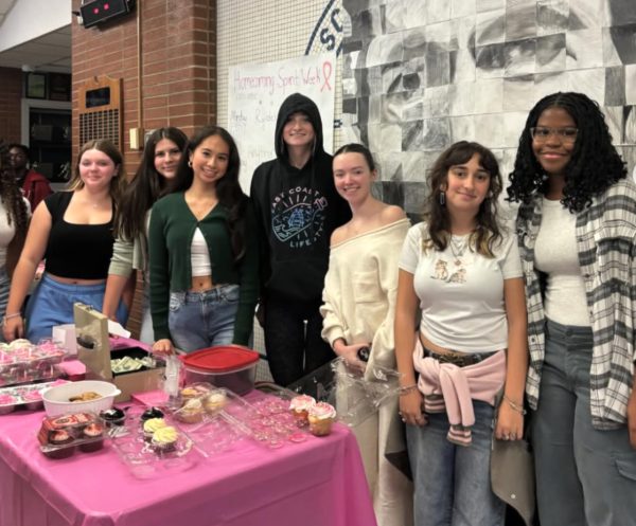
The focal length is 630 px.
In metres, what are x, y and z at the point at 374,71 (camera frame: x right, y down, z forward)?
(0.23, -0.79, 2.59)

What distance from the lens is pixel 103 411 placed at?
5.06 ft

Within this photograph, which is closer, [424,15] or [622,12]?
[622,12]

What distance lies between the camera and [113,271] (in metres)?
2.49

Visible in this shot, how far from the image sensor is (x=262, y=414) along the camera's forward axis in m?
1.59

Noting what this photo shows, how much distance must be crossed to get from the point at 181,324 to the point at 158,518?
109cm

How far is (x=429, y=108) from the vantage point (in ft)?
7.88

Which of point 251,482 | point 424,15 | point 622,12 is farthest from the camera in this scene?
point 424,15

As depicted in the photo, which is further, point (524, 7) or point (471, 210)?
point (524, 7)

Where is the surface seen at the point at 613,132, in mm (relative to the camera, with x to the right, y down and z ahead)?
(896, -396, 1911)

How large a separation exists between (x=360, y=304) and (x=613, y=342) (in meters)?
0.78

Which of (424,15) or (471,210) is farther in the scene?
(424,15)

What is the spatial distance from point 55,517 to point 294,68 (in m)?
2.42

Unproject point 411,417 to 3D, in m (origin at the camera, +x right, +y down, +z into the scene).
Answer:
(0.28, 0.45, 1.85)

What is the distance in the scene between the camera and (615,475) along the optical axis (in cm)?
155

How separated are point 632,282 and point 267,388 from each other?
1.01 metres

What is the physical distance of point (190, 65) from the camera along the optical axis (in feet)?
12.1

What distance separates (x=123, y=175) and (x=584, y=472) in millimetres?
2054

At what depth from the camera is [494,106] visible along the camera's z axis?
2209 mm

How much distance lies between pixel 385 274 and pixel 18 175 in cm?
441

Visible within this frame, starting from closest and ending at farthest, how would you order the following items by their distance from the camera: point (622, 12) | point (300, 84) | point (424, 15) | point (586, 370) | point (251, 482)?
point (251, 482), point (586, 370), point (622, 12), point (424, 15), point (300, 84)

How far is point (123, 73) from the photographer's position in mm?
4254

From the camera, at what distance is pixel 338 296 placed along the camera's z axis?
2104 millimetres
